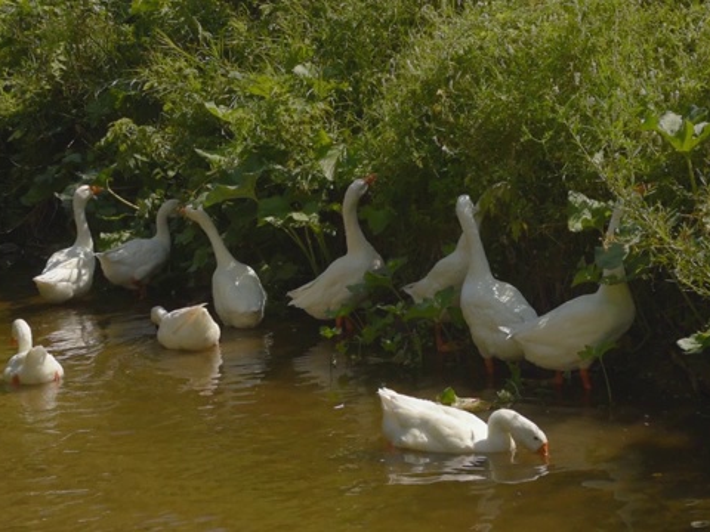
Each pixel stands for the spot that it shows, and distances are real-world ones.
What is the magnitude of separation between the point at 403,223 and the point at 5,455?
3.13m

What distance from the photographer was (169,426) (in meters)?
7.14

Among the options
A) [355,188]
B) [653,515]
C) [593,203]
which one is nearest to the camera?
[653,515]

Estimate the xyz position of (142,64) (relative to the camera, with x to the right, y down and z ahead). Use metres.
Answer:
(-1.81, -1.72, 11.75)

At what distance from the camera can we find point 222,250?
9.50 m

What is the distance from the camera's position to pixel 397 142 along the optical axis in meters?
8.52

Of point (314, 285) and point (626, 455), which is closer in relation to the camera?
point (626, 455)

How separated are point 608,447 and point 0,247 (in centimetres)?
773

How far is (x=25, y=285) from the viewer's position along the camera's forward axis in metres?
11.2

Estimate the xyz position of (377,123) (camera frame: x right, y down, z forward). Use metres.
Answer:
(0.15, -0.96, 9.28)

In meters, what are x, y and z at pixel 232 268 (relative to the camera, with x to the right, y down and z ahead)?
(-0.83, 0.01, 9.33)

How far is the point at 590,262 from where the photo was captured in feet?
24.7

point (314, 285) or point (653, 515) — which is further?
point (314, 285)

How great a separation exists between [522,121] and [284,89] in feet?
7.86

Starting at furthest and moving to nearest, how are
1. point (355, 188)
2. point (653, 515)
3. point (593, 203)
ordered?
point (355, 188) > point (593, 203) > point (653, 515)

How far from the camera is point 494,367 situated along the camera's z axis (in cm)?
775

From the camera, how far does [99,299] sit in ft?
34.8

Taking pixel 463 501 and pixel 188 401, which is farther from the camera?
pixel 188 401

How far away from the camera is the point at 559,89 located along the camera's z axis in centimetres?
776

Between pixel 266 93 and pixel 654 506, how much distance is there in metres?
4.82

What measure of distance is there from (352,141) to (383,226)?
3.03ft

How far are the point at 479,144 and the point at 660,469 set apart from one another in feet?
8.25

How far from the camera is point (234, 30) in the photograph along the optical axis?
11.1m
